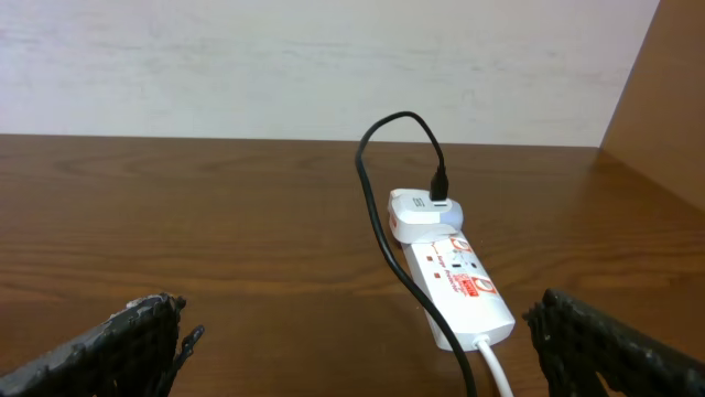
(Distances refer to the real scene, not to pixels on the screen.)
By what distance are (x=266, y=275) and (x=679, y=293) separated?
39.6 centimetres

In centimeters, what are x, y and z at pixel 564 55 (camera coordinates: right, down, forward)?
(35.3, -23.1, 58.0)

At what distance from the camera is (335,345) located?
0.899 feet

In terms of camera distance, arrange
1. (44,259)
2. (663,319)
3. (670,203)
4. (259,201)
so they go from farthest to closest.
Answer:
(670,203) → (259,201) → (44,259) → (663,319)

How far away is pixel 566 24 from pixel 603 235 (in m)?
0.347

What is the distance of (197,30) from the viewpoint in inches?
20.20

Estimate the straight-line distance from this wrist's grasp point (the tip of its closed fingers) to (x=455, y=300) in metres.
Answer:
0.214

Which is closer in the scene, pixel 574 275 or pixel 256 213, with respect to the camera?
pixel 574 275

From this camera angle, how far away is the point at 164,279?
1.065ft

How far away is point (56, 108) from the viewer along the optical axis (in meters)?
0.550

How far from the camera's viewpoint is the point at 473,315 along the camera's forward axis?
27.3cm

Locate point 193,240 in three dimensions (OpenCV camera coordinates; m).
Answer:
(-0.163, 0.046, 0.373)

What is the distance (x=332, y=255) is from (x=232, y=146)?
0.312 meters

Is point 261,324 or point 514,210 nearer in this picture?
point 261,324

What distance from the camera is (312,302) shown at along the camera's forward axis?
1.016 ft

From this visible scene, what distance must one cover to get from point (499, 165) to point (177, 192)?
1.560 feet

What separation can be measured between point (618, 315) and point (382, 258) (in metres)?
0.214

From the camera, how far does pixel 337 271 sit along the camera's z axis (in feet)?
1.128

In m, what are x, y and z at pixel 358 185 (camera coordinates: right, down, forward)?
(0.013, -0.015, 0.489)

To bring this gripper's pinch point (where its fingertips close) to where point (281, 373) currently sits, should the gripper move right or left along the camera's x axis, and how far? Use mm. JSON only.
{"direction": "left", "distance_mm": 48}

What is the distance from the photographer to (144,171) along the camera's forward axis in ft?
1.625

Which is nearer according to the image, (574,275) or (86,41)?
(574,275)

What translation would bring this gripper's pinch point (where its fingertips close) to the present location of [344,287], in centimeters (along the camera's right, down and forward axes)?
(-0.4, 4.8, 23.2)

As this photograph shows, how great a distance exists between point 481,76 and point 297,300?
0.478 meters

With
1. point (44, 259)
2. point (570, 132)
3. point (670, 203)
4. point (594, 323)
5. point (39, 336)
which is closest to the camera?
point (594, 323)

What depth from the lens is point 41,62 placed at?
515 millimetres

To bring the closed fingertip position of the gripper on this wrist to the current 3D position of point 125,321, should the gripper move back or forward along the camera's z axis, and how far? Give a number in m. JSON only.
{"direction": "back", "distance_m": 0.018}
